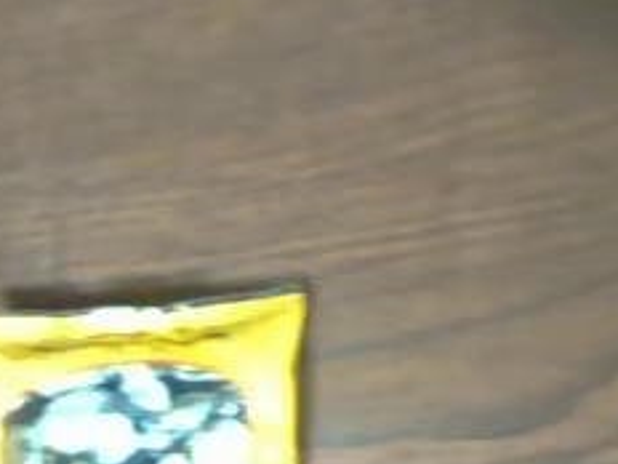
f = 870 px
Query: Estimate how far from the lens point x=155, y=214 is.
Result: approximately 31.4 cm
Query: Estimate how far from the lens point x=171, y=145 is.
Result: approximately 31.6 cm
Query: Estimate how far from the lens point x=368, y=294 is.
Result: approximately 30.4 cm
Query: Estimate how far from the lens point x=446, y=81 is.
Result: approximately 30.8 cm
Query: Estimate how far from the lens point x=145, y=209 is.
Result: approximately 31.5 cm
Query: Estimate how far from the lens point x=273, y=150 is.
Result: approximately 31.2 cm
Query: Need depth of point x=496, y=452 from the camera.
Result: approximately 29.5 cm
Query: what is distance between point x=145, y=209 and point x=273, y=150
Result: approximately 5.0 cm
